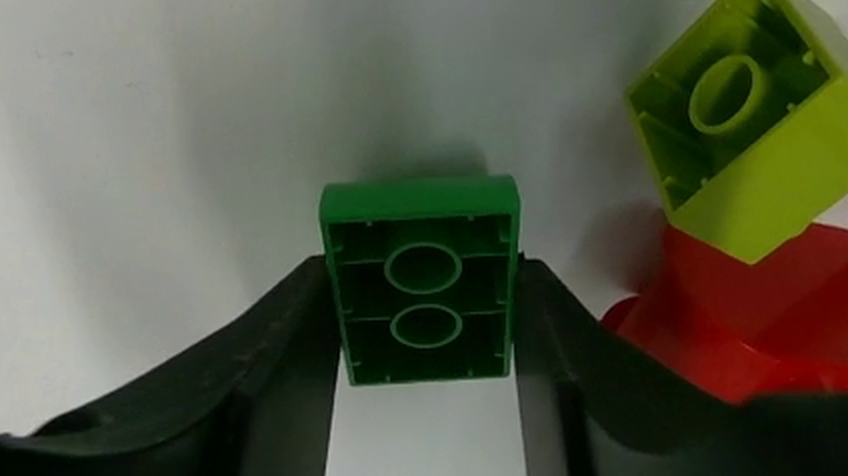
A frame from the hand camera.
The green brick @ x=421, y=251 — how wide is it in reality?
Around 3.0cm, I'd say.
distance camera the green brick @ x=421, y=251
The green brick @ x=421, y=251 sits about 13.2cm away.
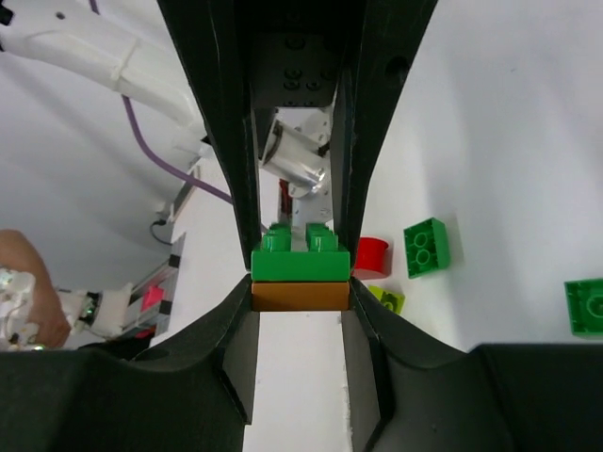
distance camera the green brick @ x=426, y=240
The green brick @ x=426, y=240 sits about 31.3cm away.
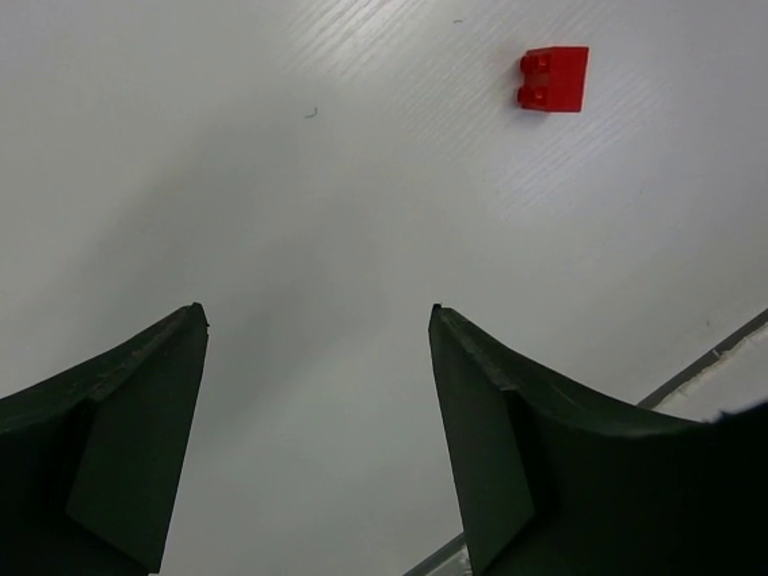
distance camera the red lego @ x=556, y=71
The red lego @ x=556, y=71 sits about 26.2cm away.
